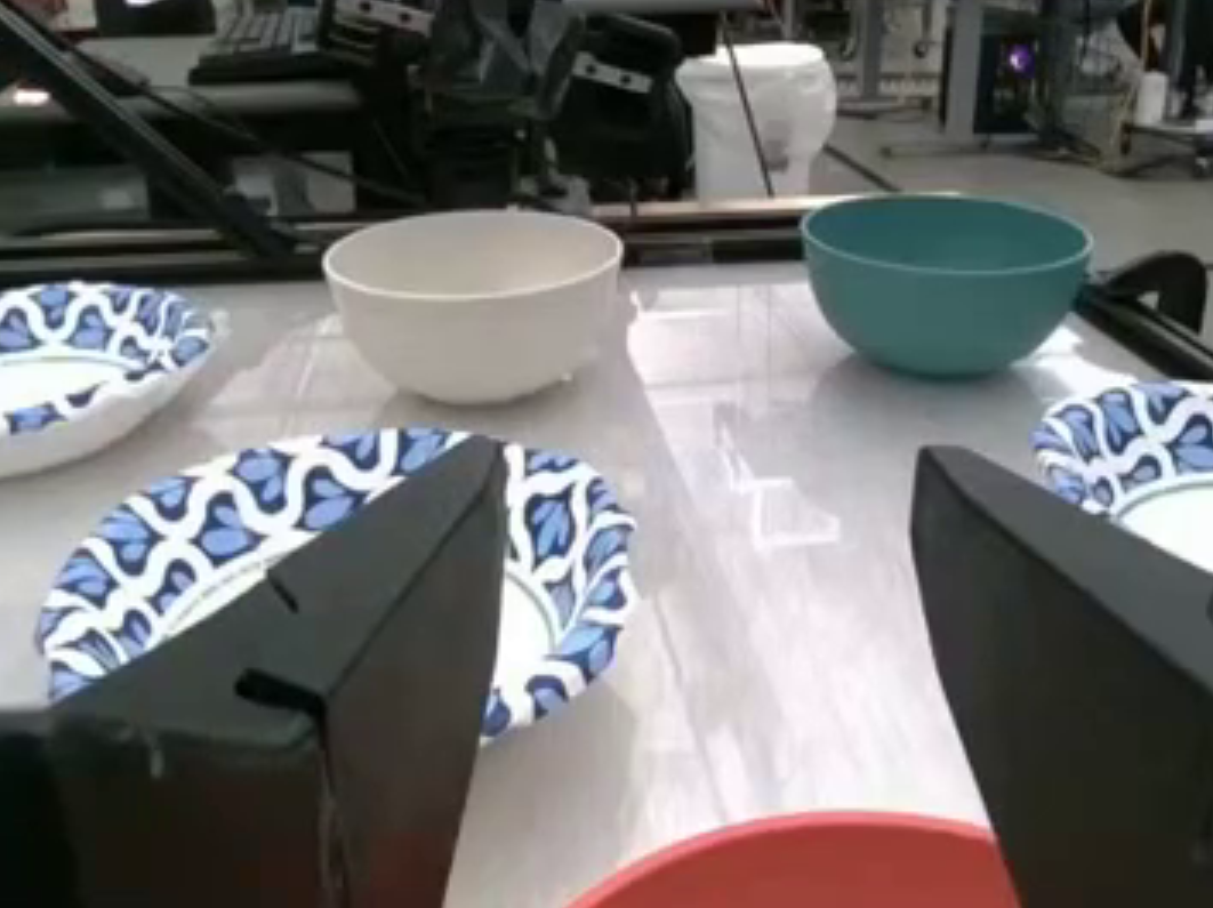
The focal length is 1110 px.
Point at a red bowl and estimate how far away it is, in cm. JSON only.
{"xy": [820, 861], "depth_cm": 20.7}
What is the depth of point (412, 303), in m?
0.518
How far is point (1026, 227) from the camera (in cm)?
63.8
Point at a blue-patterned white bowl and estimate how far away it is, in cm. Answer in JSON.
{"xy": [190, 539], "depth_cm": 39.4}
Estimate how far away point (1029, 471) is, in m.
0.471
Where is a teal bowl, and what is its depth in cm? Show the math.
Location: (974, 292)
Opposite edges: (813, 286), (1077, 286)
Apparent size = 1077 - 813 = 264 px
True size ~ 13.0 cm
Distance from the camera = focal length * true size / apparent size = 1110 * 13.0 / 264 = 54.7 cm
